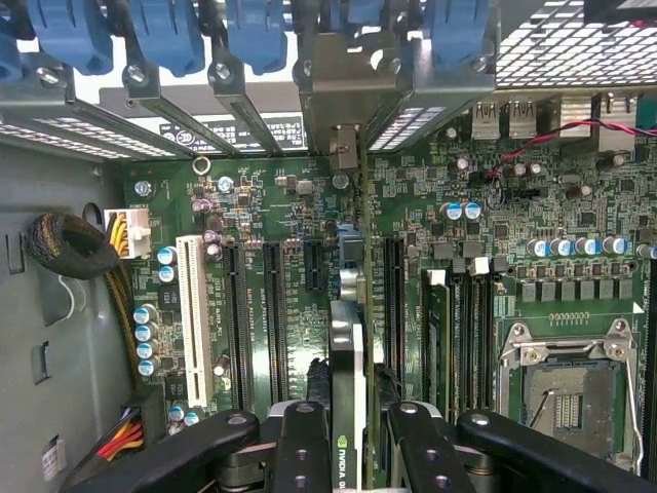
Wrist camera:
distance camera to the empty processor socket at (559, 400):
21.9 cm
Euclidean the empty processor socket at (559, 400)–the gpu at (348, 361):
15.5 cm
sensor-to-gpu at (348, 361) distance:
13.2 cm
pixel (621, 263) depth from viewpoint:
21.3 cm
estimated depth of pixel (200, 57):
8.8 cm
